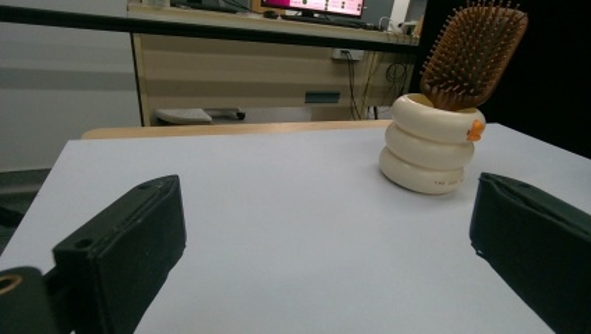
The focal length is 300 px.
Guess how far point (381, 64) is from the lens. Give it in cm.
168.3
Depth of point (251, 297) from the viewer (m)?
0.204
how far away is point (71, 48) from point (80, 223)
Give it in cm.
117.9
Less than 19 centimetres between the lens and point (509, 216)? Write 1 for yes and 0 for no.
1
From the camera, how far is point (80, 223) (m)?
0.248
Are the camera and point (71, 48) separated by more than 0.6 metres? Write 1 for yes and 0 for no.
1
